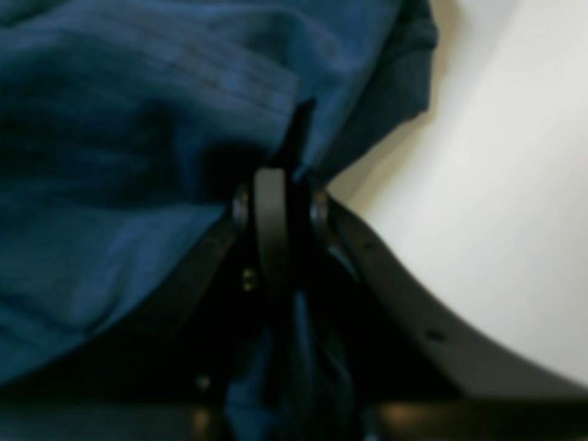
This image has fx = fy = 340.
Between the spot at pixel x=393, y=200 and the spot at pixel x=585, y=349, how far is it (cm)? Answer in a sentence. The spot at pixel x=393, y=200 lies at a distance from the spot at pixel x=585, y=349 of about 8.2 cm.
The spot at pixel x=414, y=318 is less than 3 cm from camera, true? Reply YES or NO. NO.
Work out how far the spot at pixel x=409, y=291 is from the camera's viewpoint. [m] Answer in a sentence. Seen from the camera, the spot at pixel x=409, y=291 lies at a depth of 0.068 m.
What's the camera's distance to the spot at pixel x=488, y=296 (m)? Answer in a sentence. Relative to the camera, the spot at pixel x=488, y=296 sits at a depth of 0.112 m.
